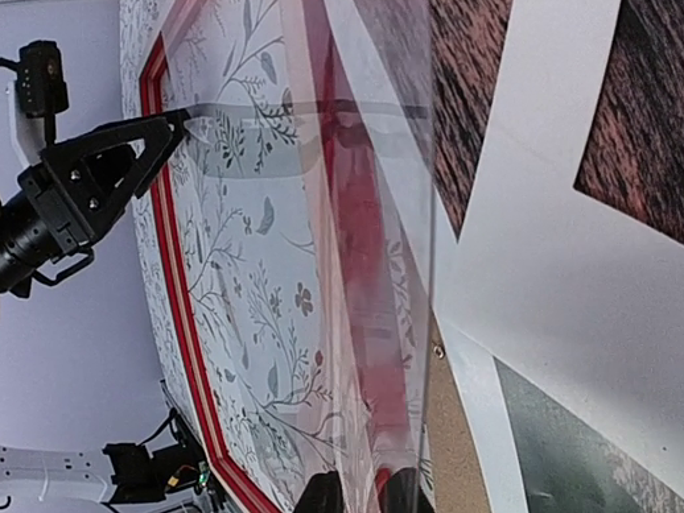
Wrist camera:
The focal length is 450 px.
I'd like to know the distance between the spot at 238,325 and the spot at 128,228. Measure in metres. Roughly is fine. 0.51 metres
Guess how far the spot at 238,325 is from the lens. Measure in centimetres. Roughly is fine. 31 centimetres
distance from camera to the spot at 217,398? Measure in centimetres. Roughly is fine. 41 centimetres
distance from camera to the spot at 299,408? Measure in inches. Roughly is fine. 10 inches
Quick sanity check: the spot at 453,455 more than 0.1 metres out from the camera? yes
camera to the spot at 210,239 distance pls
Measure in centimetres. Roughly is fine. 33 centimetres
